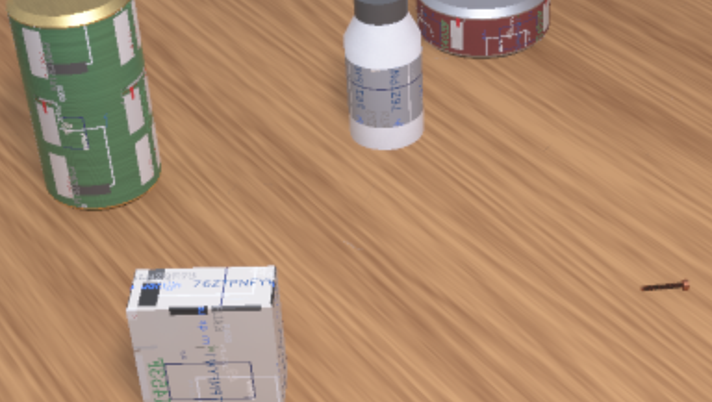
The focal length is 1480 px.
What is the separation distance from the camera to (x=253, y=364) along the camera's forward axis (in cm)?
66.2

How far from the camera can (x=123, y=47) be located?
771 mm

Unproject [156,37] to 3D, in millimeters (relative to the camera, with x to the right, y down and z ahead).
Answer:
(-131, -107, 976)

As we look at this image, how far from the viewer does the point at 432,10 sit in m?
0.92

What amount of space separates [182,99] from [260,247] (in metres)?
0.16

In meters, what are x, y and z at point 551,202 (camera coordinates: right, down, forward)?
(0.106, 0.001, 0.802)

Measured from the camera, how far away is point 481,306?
2.410ft

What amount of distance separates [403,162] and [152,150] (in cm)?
14.1

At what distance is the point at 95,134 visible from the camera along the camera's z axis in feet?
2.58

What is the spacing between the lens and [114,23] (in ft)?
2.49

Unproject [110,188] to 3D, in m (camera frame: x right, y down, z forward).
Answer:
(-0.134, -0.007, 0.807)

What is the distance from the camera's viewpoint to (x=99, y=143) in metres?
0.79

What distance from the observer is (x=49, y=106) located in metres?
0.78

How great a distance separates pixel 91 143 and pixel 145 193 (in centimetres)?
5.0

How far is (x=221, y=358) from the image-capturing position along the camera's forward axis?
2.168 feet
